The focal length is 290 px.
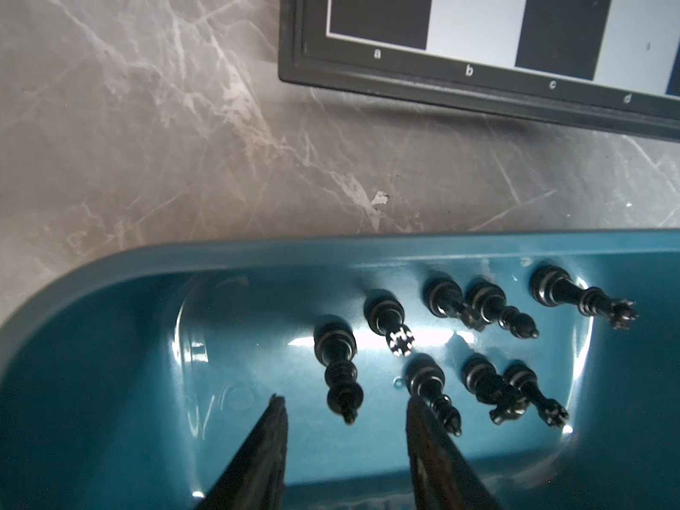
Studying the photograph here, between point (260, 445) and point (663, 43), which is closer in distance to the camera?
point (260, 445)

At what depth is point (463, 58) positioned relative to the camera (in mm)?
103

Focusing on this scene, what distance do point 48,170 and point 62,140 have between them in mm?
13

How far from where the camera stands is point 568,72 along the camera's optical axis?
0.108m

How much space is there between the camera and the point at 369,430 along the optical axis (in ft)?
0.500

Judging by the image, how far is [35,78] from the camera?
0.107m

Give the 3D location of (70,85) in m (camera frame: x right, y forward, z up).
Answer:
(-0.101, 0.109, 0.059)

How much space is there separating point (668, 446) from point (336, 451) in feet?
0.508

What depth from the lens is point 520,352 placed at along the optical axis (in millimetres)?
154

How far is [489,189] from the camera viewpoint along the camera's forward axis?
13.6 centimetres

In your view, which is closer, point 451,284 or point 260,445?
point 260,445

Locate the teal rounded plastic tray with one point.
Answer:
(82, 304)

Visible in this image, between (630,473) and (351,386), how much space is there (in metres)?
0.151

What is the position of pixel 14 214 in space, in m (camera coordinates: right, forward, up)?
(-0.128, 0.116, 0.015)

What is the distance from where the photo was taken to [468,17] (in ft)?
0.329

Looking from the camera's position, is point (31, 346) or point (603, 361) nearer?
point (31, 346)

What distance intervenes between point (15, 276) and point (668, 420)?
0.947 feet

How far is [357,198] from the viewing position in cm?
13.0
